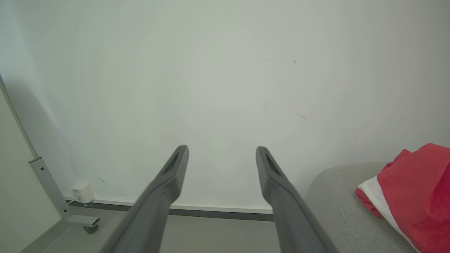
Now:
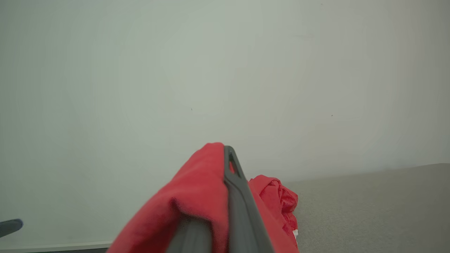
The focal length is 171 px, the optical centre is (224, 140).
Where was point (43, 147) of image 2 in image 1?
[141, 111]
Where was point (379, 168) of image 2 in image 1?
out of view
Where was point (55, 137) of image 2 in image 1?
[150, 101]
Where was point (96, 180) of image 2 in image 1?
[187, 143]
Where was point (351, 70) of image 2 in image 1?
out of view
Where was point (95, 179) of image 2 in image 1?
[187, 142]
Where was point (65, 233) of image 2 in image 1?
hidden
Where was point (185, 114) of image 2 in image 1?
[284, 64]
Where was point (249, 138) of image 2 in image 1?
[370, 92]
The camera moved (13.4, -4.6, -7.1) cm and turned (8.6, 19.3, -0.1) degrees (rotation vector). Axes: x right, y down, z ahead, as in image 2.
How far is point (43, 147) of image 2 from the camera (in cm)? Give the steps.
Match in image 1: (141, 111)
Lens distortion: too large to triangulate
Depth by eye: about 58.3 cm
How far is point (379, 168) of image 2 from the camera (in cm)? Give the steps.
Match in image 1: out of view, so can't triangulate
Depth by eye: about 75.2 cm
